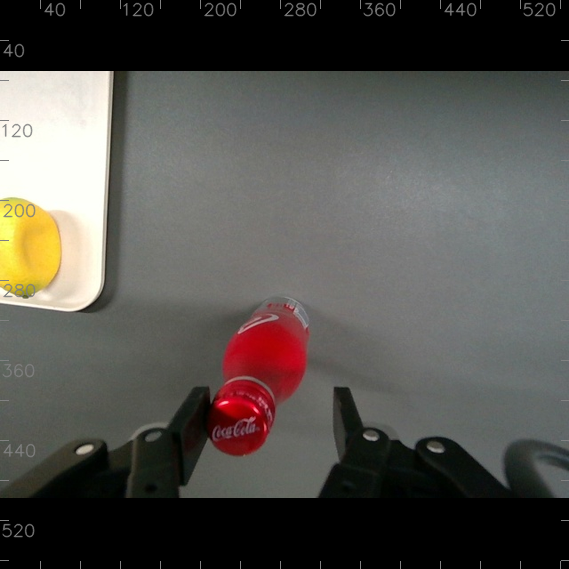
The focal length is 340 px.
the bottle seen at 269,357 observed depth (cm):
16.9
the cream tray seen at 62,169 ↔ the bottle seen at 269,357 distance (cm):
27.5
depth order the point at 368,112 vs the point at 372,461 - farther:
point at 368,112
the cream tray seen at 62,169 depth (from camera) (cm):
30.5
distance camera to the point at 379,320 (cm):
30.8
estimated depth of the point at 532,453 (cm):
31.4
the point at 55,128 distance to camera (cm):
30.2
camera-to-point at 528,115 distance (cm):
28.5
